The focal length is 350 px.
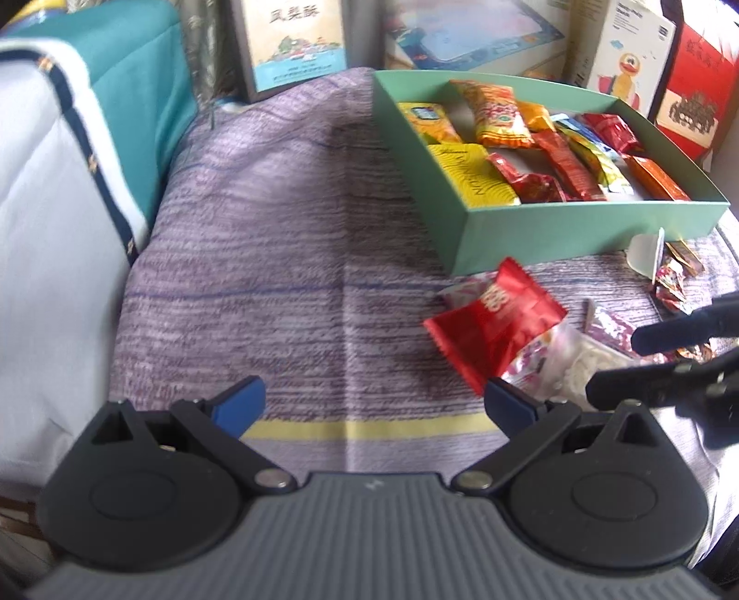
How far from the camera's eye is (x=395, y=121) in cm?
26.1

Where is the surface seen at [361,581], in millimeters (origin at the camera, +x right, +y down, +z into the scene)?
(-2, 41, 37)

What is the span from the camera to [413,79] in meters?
0.314

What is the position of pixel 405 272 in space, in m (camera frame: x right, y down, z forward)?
(0.021, -0.016, 0.219)

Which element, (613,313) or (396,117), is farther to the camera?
(396,117)

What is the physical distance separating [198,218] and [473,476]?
254mm

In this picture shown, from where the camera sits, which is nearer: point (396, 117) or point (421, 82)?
point (396, 117)

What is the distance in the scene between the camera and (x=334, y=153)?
11.64 inches

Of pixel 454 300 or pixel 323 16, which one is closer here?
pixel 454 300

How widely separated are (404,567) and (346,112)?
0.393 m

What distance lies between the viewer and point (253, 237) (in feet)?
0.775

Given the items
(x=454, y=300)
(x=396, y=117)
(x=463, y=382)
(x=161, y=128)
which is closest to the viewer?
(x=463, y=382)

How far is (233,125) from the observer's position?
1.005 feet

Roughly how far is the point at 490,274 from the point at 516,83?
0.282 metres

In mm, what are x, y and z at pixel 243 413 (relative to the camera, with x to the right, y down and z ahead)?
(-46, 41, 111)

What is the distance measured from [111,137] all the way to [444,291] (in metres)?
0.282

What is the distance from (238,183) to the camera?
25.2cm

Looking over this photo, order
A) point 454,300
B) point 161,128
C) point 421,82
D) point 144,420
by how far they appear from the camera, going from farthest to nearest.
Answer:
point 161,128
point 421,82
point 454,300
point 144,420

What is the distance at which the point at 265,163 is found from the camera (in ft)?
0.868

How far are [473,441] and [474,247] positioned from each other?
109mm

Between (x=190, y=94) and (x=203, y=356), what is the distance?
38.9 centimetres

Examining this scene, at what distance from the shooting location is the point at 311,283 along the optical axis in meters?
0.213

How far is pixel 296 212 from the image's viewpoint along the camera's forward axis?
250mm
